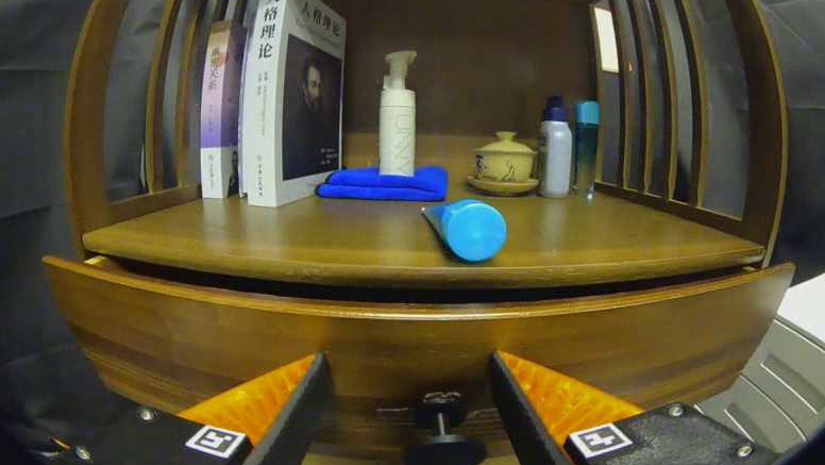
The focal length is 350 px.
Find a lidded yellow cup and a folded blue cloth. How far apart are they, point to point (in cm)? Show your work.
Lidded yellow cup: at (504, 163), depth ≈ 38.6 cm
Folded blue cloth: at (385, 183), depth ≈ 36.7 cm
Offset in the image plane ≈ 13.7 cm
Depth offset = 38.6 - 36.7 = 1.9 cm
Straight-line distance = sqrt(offset in the image plane^2 + depth offset^2) = sqrt(13.7^2 + 1.9^2) = 13.8 cm
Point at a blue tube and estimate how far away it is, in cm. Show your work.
Pixel: (467, 228)
Edge pixels: (437, 238), (505, 224)
Apparent span = sqrt((505 - 437)^2 + (238 - 224)^2) = 69 px
Real span ≈ 3.6 cm
Distance from the camera = focal length * real span / apparent span = 350 * 3.6 / 69 = 18.3 cm
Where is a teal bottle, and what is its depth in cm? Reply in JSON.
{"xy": [587, 139], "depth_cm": 40.3}
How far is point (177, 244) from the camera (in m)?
0.188
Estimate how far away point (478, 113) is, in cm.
49.9
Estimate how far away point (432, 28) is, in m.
0.467
